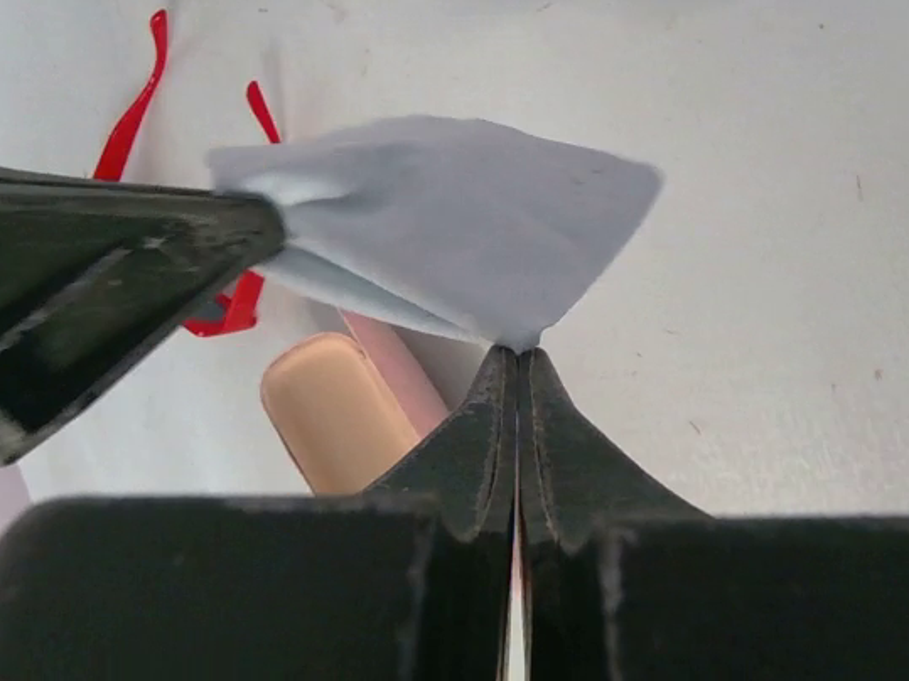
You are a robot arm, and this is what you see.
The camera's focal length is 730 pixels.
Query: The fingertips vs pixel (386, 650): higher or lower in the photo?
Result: Higher.
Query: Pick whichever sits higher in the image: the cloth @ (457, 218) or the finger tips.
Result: The cloth @ (457, 218).
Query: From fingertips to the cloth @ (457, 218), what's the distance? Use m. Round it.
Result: 0.05 m.
